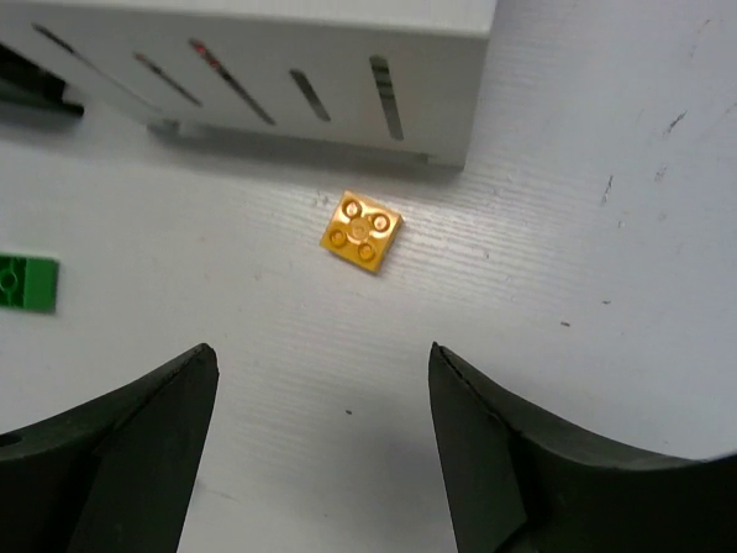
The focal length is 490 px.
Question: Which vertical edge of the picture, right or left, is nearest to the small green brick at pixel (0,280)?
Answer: left

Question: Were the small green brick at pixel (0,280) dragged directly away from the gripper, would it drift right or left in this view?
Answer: left

